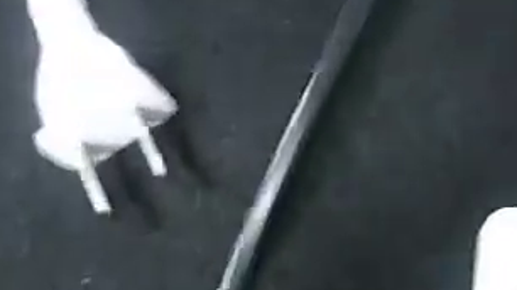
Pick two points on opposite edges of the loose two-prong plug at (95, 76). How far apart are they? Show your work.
Physical size ≈ 2.2 cm
Opposite edges: (39, 123), (126, 51)
Size in the image = √((126 − 39)² + (123 − 51)²) = 113 px
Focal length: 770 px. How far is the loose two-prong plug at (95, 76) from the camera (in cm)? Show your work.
Depth = focal length × physical size ÷ size in the image = 770 × 2.2 ÷ 113 = 15.0 cm
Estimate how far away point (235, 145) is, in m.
0.149
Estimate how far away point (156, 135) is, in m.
0.151
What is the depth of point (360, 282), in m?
0.142
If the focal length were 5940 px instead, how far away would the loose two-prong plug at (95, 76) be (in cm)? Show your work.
Depth = focal length × physical size ÷ size in the image = 5940 × 2.2 ÷ 113 = 115.6 cm
